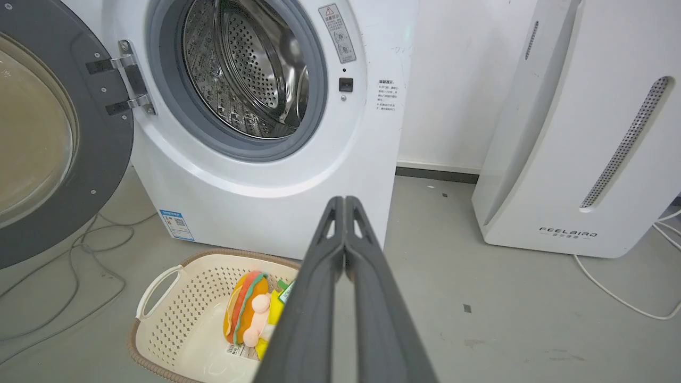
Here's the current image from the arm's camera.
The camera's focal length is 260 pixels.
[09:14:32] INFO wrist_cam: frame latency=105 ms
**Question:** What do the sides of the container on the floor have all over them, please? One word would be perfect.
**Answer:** Holes

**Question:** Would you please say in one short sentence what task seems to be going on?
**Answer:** The gripper seems to be moving items between the basket and the open washing machine.

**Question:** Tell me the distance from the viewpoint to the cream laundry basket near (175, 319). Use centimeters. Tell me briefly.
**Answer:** 51.4 cm, roughly.

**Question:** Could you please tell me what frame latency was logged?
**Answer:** It was 105 ms.

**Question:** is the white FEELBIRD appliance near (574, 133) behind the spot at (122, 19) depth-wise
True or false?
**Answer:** true

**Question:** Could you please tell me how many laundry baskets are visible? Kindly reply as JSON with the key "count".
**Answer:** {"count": 1}

